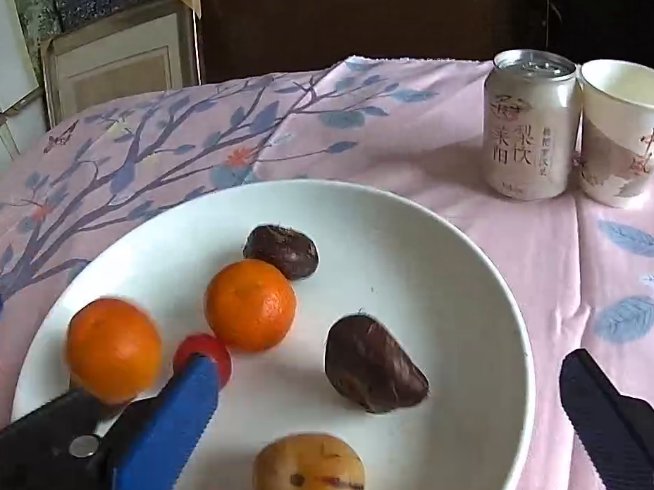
The real width of the small dark fruit at (370, 369) is roughly 4.2 cm.
The segment joining the small dark fruit at (370, 369) and the drink can at (534, 92) has a length of 17.8 cm.
